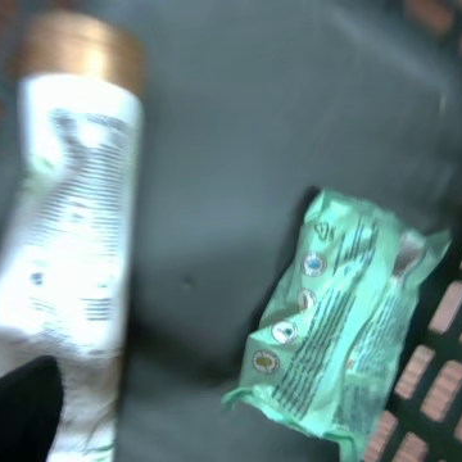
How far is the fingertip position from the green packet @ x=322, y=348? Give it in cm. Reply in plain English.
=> The green packet @ x=322, y=348 is located 9.6 centimetres from the end effector's fingertips.
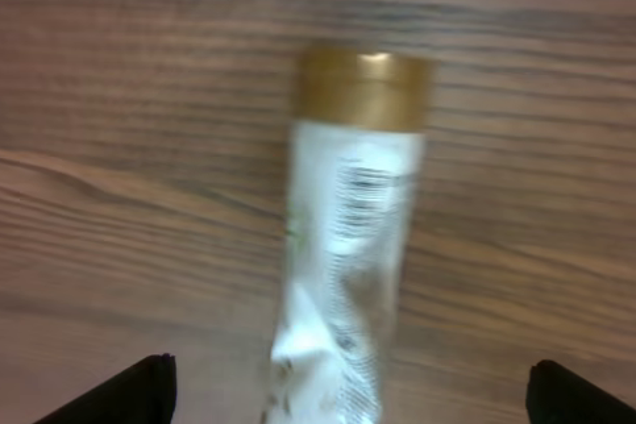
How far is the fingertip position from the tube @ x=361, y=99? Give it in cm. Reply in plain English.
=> The tube @ x=361, y=99 is located 12.1 centimetres from the end effector's fingertips.
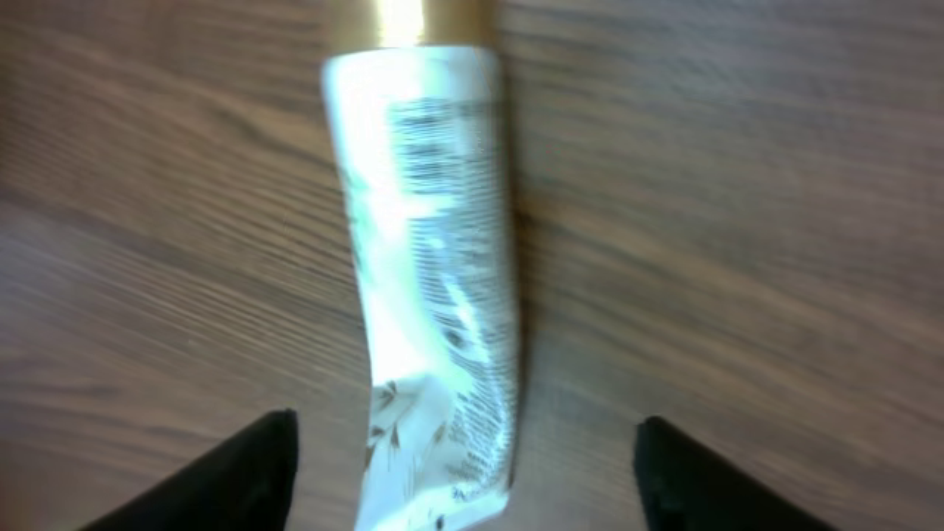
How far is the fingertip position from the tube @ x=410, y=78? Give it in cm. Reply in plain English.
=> The tube @ x=410, y=78 is located 9.3 centimetres from the end effector's fingertips.
